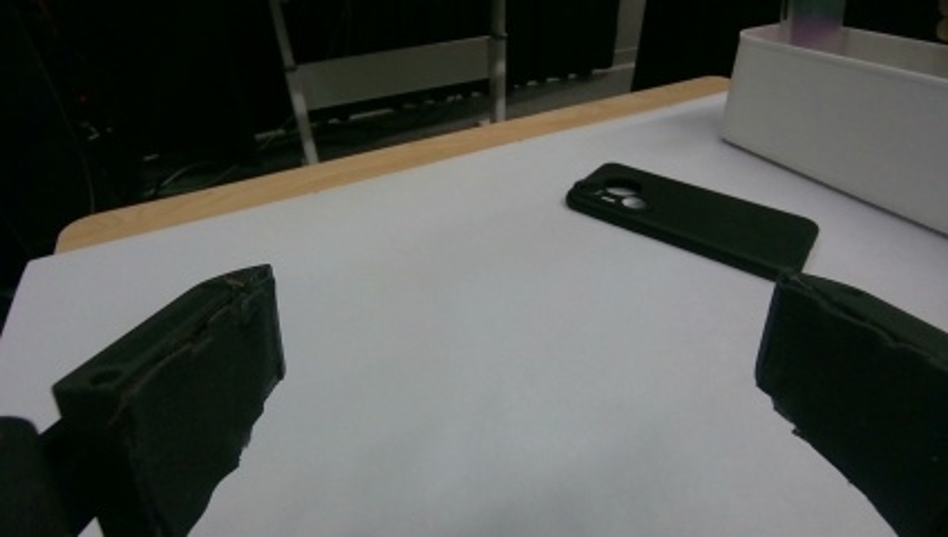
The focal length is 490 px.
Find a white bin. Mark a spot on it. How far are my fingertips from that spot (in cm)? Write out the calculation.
Where the fingertips would meet: pixel (515, 301), depth: about 11.4 cm
White bin: pixel (850, 112), depth: about 35.5 cm
Forward = object depth - fingertip depth = 35.5 - 11.4 = 24.1 cm
Right of the fingertips: about 26.9 cm
Down from the fingertips: about -12.3 cm
Distance = sqrt(forward^2 + right^2 + down^2) = sqrt(24.1^2 + 26.9^2 + (-12.3)^2) = 38.2 cm
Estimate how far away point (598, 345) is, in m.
0.263
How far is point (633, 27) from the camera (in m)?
2.644
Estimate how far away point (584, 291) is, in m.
0.297
